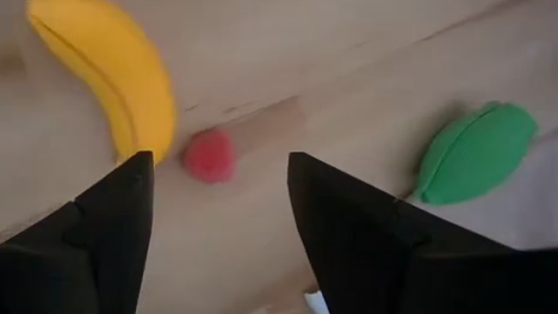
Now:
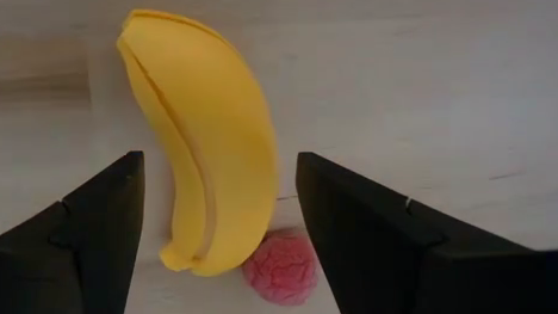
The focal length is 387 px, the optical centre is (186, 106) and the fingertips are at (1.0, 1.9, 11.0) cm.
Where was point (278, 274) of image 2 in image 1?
[206, 161]
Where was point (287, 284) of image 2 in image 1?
[215, 166]
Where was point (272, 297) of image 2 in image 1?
[207, 178]
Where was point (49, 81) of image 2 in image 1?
out of view
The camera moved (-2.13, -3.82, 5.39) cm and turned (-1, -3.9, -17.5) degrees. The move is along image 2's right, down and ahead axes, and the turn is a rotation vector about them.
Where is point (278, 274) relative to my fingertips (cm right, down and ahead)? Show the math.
In image 1: (206, 161)
Lens distortion: small
Without the rotation = (206, 161) rotated by (1, 3.9, 17.5) degrees = (216, 162)
Shift in y = 162 - 274 = -112 px
Pixels from centre = 162 - 106 = 56 px
Depth = (focal length * move down - pixels from centre * move ahead) / shift = (387 * (-3.82) - 56 * 5.39) / (-112) = (-1478.34 - 301.84) / (-112) = -1780.18 / (-112) = 15.9 cm
Right of the camera = (x - centre x) * depth / focal length = (278 - 186) * 15.9 / 387 = 3.8 cm
Down from the camera = (y - centre y) * depth / focal length = (274 - 106) * 15.9 / 387 = 6.9 cm
Offset = (right, down, depth) - fingertips = (3.8, 6.9, 15.9) - (1.0, 1.9, 11.0) = (2.8, 5.0, 4.9) cm
Between the fingers? no
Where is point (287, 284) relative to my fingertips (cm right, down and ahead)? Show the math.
In image 1: (215, 166)
Lens distortion: small
Without the rotation = (215, 166) rotated by (1, 3.9, 17.5) degrees = (223, 169)
Shift in y = 169 - 284 = -115 px
Pixels from centre = 169 - 106 = 63 px
Depth = (focal length * move down - pixels from centre * move ahead) / shift = (387 * (-3.82) - 63 * 5.39) / (-115) = (-1478.34 - 339.57) / (-115) = -1817.91 / (-115) = 15.8 cm
Right of the camera = (x - centre x) * depth / focal length = (287 - 186) * 15.8 / 387 = 4.1 cm
Down from the camera = (y - centre y) * depth / focal length = (284 - 106) * 15.8 / 387 = 7.3 cm
Offset = (right, down, depth) - fingertips = (4.1, 7.3, 15.8) - (1.0, 1.9, 11.0) = (3.1, 5.4, 4.8) cm
Between the fingers? no
